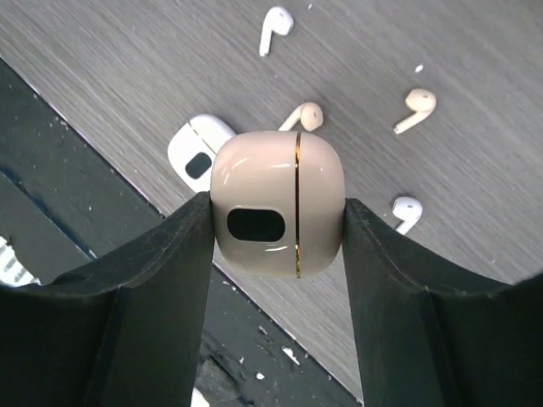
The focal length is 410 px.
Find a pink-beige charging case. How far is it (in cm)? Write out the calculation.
Position in the image: (278, 204)
Edges: (278, 131), (278, 276)
Size in the image = 276 − 131 = 145 px
Real size ≈ 4.7 cm
Depth = focal length × real size ÷ size in the image = 410 × 4.7 ÷ 145 = 13.3 cm
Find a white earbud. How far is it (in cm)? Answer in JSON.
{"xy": [275, 28], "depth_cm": 25.3}
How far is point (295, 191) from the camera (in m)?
0.123
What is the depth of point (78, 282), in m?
0.069
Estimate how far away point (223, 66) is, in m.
0.268
